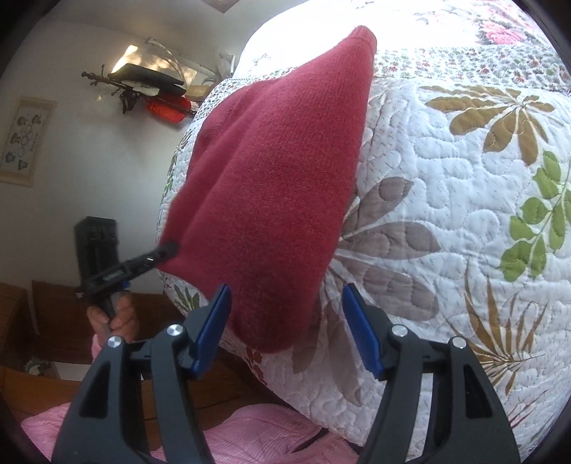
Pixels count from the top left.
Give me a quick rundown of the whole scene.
A soft dark red item lies on a pale quilt printed with brown and green leaves, with the black gripper fingers close to it. On the left, a hand holds a black device near a wooden surface, and there's a light wall behind. Some pink fabric shows along the bottom edge.
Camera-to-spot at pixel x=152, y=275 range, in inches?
85 in
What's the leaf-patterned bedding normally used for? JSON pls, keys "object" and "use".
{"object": "quilt", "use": "covering a bed and keeping a sleeper warm"}
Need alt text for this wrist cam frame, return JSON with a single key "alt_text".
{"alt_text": "Dark red cushion-like item lying on a white quilt with leaf and flower prints, with black gripper fingers at the bottom of the frame"}
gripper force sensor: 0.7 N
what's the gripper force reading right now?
0.7 N
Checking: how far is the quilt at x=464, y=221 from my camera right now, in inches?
4 in
